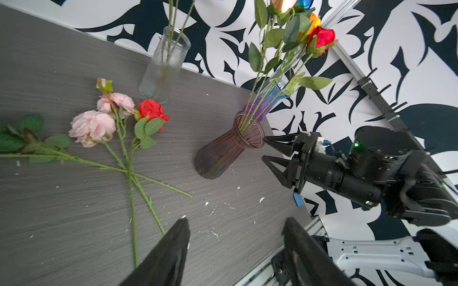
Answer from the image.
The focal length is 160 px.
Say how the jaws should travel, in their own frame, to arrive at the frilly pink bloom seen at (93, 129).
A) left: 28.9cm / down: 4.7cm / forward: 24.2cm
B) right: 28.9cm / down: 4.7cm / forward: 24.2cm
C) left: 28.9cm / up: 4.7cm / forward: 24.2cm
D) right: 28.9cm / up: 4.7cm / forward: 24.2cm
A
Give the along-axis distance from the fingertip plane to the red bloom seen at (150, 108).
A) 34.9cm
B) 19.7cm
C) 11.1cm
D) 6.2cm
A
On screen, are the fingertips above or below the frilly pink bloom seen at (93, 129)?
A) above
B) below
B
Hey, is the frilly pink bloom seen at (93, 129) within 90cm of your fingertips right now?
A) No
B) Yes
B
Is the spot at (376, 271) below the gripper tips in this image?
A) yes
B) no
A
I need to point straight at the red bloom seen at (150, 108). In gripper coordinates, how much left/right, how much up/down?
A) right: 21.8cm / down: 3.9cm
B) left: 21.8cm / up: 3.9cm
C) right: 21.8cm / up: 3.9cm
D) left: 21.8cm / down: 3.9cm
D
